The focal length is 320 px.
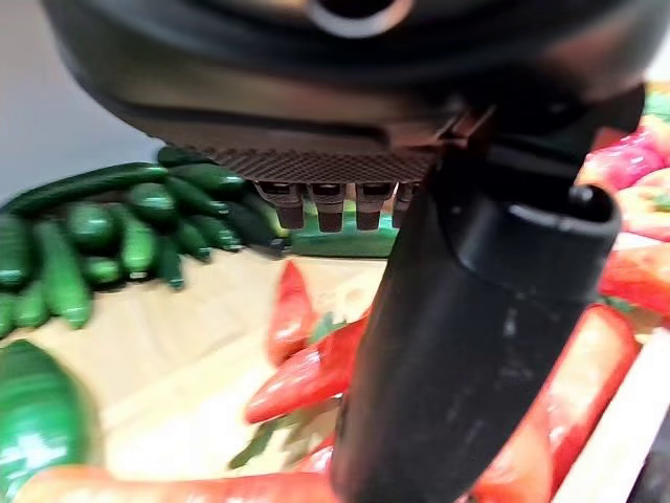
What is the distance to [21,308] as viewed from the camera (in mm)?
284

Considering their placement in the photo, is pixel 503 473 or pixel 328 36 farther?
pixel 503 473

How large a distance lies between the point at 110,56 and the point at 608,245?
0.259ft

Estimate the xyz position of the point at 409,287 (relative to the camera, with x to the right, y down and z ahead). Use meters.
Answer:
(0.011, 0.005, 0.061)

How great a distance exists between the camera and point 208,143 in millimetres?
65

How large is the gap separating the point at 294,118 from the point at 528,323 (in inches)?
2.11

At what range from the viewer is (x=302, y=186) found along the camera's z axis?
0.12m

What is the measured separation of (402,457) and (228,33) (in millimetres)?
87

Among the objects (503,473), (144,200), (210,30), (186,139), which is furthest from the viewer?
(144,200)

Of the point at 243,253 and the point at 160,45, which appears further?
the point at 243,253

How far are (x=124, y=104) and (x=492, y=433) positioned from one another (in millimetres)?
92

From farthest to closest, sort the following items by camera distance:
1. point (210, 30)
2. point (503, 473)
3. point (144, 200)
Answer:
point (144, 200) > point (503, 473) > point (210, 30)

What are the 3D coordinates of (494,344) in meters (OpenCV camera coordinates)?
(0.026, 0.015, 0.058)

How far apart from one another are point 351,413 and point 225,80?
7.5 cm

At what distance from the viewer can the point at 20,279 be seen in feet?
0.97

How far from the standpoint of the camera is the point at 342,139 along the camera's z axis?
0.197 feet

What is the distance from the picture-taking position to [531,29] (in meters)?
0.04

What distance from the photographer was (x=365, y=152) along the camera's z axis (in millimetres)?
66

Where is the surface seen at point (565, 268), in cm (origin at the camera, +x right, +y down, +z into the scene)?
(3.4, 0.1, 5.0)

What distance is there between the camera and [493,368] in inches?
2.34

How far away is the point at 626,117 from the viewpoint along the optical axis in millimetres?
49

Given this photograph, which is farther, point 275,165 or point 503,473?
point 503,473

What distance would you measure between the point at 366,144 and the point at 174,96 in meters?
0.03
